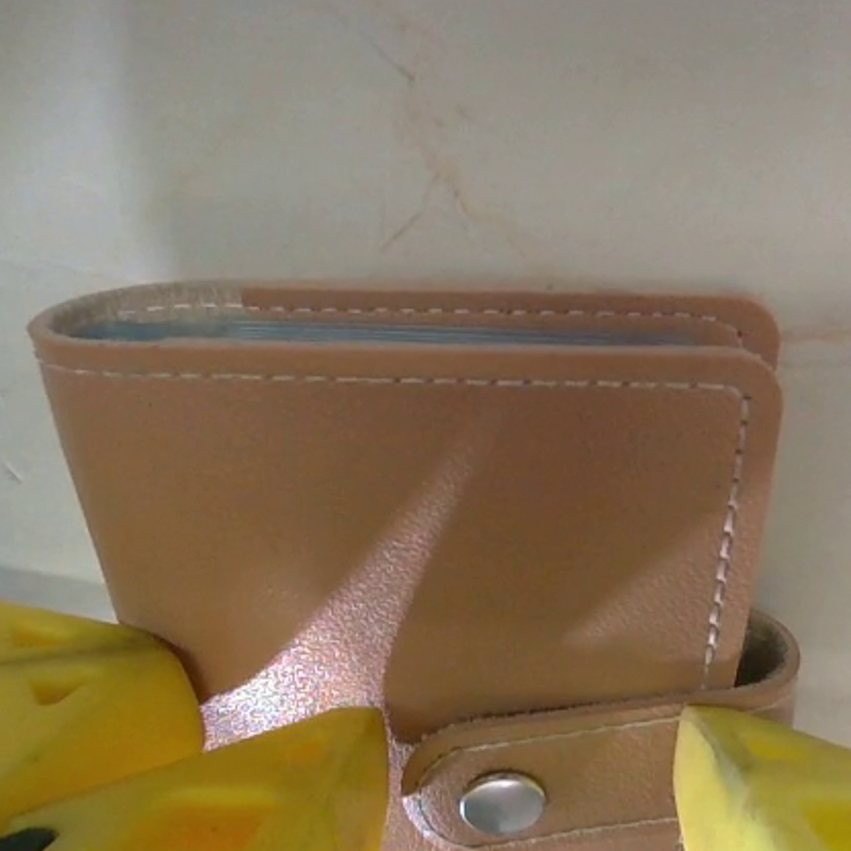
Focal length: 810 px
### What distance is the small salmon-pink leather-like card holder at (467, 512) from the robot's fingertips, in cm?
3.3

